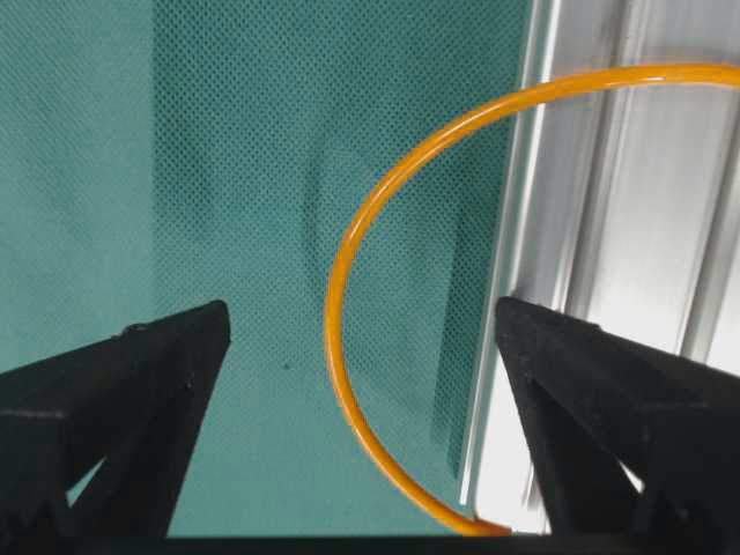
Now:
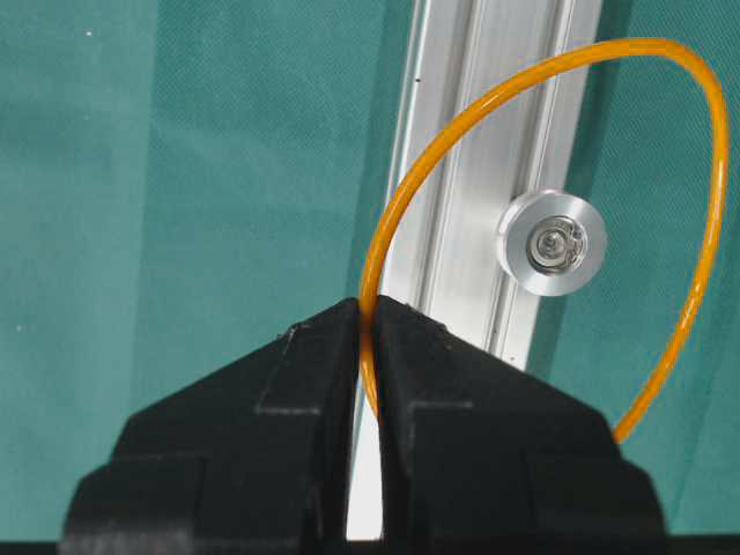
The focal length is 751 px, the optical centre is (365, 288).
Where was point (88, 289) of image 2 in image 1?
[97, 26]
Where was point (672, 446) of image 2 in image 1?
out of view
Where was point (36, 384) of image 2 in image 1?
[33, 184]
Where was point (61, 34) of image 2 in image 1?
out of view
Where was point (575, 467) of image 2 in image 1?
on the gripper
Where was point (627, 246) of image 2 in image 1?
out of view
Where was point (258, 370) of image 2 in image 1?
on the gripper
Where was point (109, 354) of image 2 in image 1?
[134, 135]
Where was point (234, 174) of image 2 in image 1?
out of view
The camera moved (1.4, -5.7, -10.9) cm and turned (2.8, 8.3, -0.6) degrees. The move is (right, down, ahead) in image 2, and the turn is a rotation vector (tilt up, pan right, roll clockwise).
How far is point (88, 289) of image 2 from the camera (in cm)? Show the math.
In image 1: (97, 26)
Lens distortion: small
With the camera's turn undone = (97, 26) rotated by (-2.8, -8.3, 0.6) degrees = (-25, 48)
Parallax in y = 48 - 289 = -241 px
Pixels from centre = 48 - 288 = -240 px
Depth = (focal length * move down - pixels from centre * move ahead) / parallax = (751 * (-5.7) - (-240) * (-10.9)) / (-241) = (-4280.7 - 2616) / (-241) = -6896.7 / (-241) = 28.6 cm
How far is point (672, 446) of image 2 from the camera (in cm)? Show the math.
In image 1: out of view, so can't triangulate
Estimated depth: about 33.4 cm
